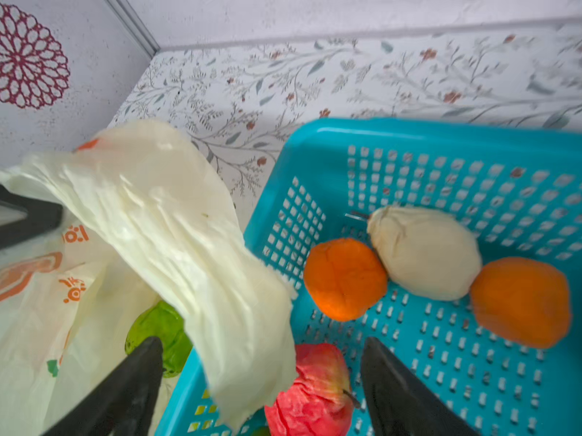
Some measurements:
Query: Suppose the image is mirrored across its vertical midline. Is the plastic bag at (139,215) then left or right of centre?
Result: right
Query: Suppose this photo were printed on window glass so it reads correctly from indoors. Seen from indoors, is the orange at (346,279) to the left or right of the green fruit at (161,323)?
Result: right
